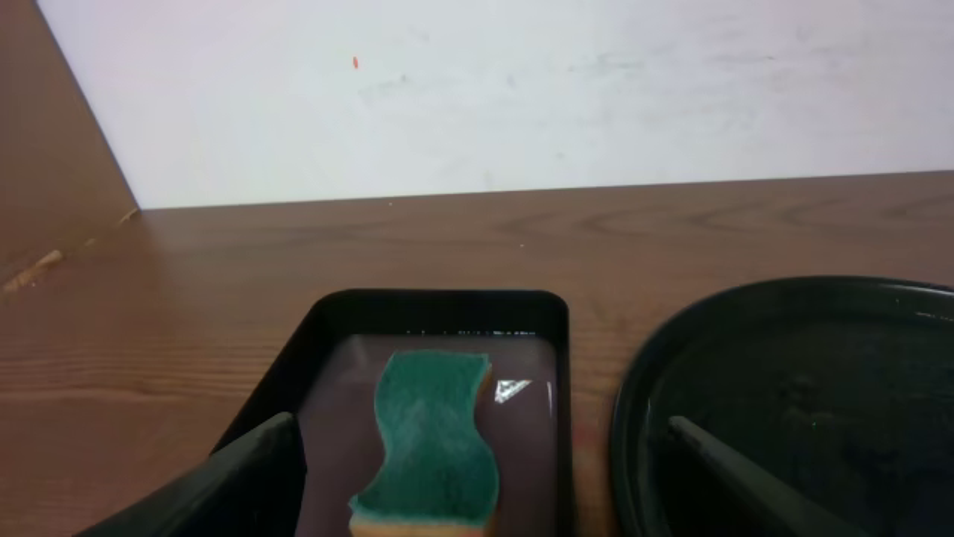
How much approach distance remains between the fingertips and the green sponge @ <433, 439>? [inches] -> 4.9 inches
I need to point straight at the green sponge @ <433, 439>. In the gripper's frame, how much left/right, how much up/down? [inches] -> left: 1.0 inches, down: 5.0 inches
